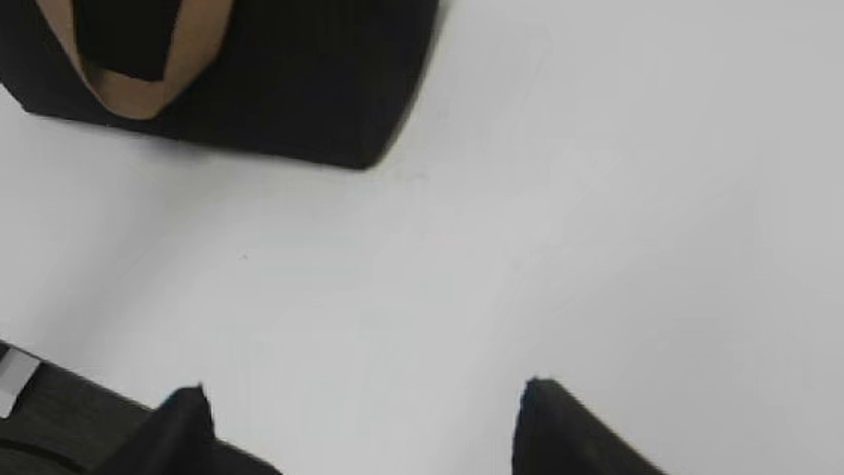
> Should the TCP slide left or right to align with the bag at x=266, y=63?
left
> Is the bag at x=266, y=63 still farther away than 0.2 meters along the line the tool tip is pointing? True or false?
True
